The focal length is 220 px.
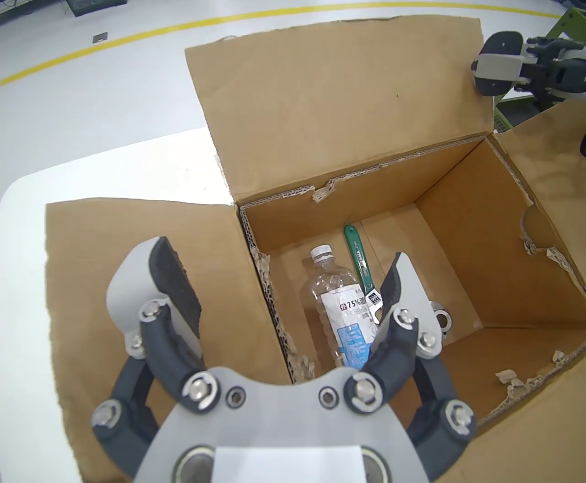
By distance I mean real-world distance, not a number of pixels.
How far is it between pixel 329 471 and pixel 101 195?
496 mm

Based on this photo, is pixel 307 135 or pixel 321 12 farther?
pixel 321 12

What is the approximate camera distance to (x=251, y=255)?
18.1 cm

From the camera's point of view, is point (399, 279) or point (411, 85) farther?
point (411, 85)

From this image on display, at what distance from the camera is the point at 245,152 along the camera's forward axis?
18.8 cm

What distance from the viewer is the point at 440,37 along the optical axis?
194 mm

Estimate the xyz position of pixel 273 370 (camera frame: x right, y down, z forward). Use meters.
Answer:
(-0.009, 0.088, 0.150)

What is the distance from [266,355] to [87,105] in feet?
5.92

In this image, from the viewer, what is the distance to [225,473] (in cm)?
4.4

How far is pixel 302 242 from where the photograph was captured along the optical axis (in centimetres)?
35.1

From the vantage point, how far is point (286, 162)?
0.19 metres

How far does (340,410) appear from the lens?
5.4 centimetres

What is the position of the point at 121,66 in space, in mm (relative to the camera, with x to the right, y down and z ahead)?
(-1063, -1150, 1307)

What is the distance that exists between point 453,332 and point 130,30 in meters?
2.44

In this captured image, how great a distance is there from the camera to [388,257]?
0.35m

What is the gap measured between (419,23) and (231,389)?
0.32 meters

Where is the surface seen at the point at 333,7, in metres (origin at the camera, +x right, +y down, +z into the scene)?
(0.383, -1.887, 1.606)

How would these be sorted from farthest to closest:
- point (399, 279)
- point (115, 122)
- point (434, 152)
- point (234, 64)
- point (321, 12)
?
point (321, 12) → point (115, 122) → point (434, 152) → point (234, 64) → point (399, 279)

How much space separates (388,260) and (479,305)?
0.482 ft

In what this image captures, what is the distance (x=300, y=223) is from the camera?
284 mm

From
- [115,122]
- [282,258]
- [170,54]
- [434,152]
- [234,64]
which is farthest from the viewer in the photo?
[170,54]

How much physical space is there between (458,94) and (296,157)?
182 mm

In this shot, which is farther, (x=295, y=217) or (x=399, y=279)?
(x=295, y=217)
